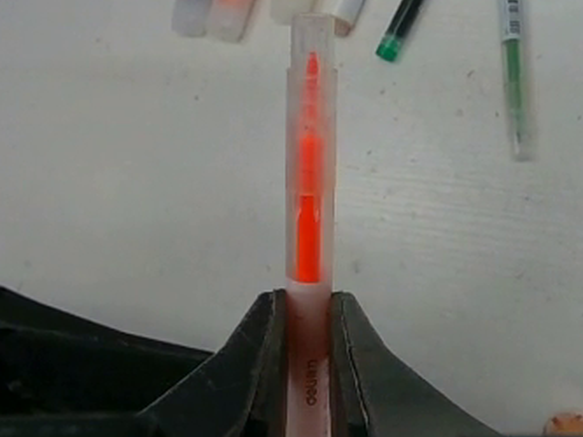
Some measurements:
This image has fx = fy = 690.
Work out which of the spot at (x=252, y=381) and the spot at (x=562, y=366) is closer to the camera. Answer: the spot at (x=252, y=381)
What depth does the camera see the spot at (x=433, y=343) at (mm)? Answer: about 305mm
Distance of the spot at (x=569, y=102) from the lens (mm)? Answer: about 289mm
